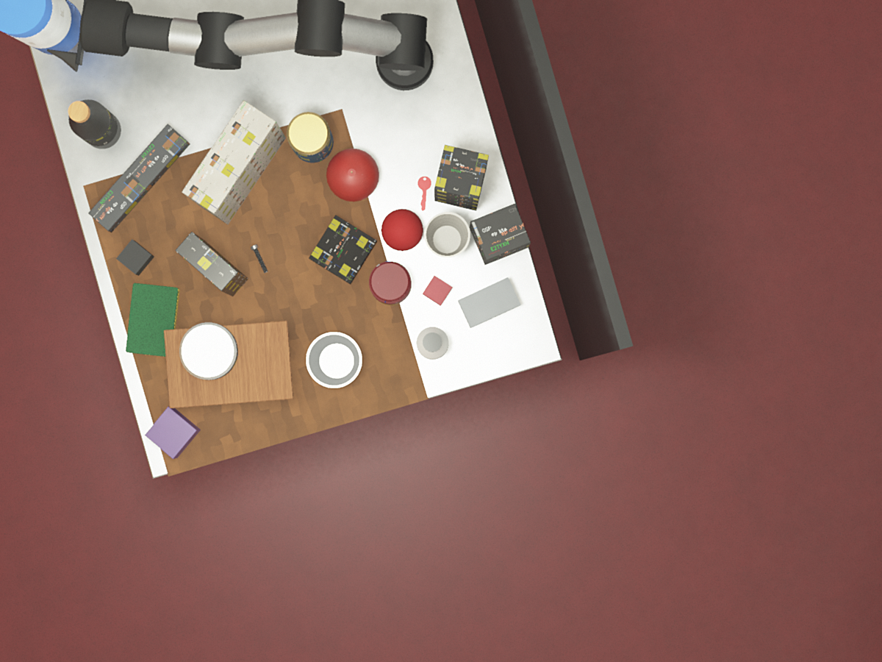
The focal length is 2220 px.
Can you tell how far pixel 345,171 is from the camera?
11.2 feet
Distance of the can at 310,137 from the lens?
11.1 feet
What is the depth value of the box at 342,249?
11.4 feet
how far away is the can at 310,137 from the cup at 447,235
0.9 feet
How far back from the lens is pixel 145,163?
11.4 feet
